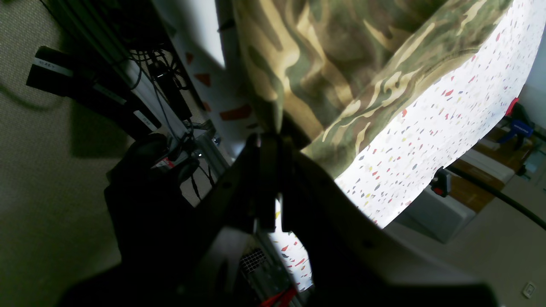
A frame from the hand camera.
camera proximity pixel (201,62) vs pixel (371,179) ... pixel (201,62)
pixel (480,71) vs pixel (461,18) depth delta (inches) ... 5.6
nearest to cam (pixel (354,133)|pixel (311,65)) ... pixel (311,65)
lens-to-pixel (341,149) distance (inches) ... 8.2
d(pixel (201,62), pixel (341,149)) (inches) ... 5.4
